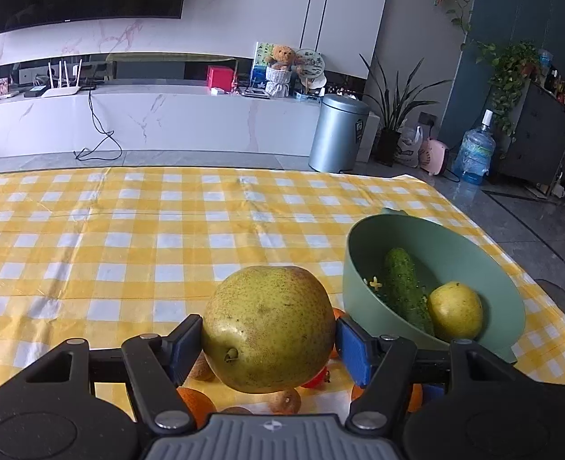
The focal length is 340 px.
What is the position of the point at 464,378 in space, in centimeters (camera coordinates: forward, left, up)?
(6.9, -4.6, -3.6)

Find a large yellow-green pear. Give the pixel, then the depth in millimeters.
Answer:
(268, 329), 118 millimeters

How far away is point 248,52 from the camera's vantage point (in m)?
1.69

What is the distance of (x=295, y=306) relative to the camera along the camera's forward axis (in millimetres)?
124

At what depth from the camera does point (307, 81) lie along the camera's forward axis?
1801mm

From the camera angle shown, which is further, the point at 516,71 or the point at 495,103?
the point at 495,103

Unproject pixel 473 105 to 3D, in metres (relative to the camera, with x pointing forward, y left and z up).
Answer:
(2.267, -1.550, 1.013)

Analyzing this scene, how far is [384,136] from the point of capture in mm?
2002

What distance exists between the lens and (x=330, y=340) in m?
0.13

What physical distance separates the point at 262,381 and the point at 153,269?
0.813ft

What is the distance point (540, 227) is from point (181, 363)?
261.5 centimetres

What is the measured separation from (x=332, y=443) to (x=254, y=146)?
178.1cm

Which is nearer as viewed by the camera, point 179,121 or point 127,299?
point 127,299

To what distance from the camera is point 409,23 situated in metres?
1.80

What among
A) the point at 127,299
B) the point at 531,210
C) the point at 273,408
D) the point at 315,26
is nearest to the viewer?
the point at 273,408

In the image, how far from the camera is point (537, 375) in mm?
281

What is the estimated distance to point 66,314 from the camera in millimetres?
252

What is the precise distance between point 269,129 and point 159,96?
0.60 metres
